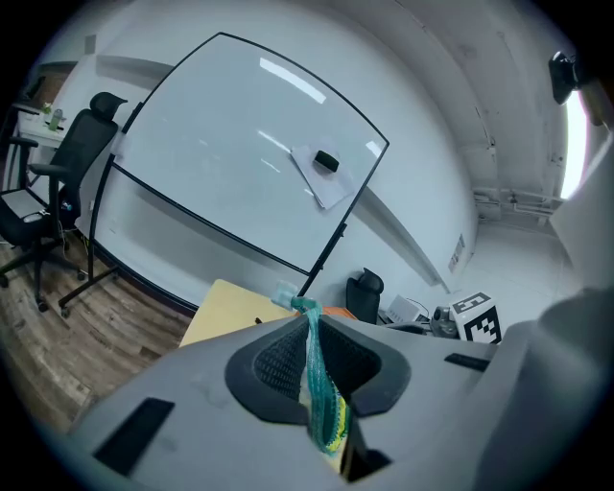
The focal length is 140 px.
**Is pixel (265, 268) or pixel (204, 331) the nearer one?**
pixel (204, 331)

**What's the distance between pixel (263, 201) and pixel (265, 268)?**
about 50.9 centimeters

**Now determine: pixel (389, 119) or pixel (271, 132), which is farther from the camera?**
pixel (389, 119)

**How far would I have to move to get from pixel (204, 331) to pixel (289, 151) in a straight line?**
about 66.4 centimeters

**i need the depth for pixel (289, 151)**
about 54.3 centimeters

